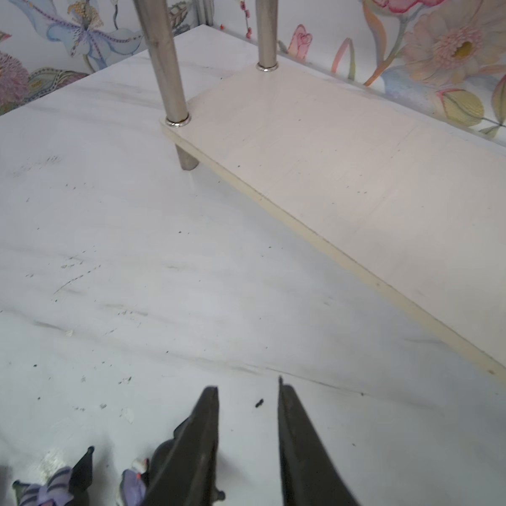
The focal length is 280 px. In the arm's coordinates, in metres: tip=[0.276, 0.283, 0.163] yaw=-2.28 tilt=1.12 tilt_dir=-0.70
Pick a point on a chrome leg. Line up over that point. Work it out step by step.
Chrome leg: pixel (164, 76)
Spot straight below the gripper: (250, 437)
Gap right in the image: about -0.080 m
Gap up in the image: about 0.285 m
Image right, in the arm's axes = (cos(yaw), sin(yaw)) = (cos(-2.28), sin(-2.28)) = (-0.651, -0.759)
Image up, in the arm's axes = (-sin(yaw), cos(yaw)) = (0.759, -0.651)
Move = gap right * image right + gap up * image up = -0.080 * (-0.651, -0.759) + 0.285 * (0.759, -0.651) = (0.268, -0.125) m
Target = tip + move = (0.276, 0.283) + (0.268, -0.125) = (0.544, 0.158) m
Length of the move = sqrt(0.268^2 + (-0.125)^2) = 0.296 m
Lined up before moving (within 0.02 m)? 0.296 >= 0.02, so no
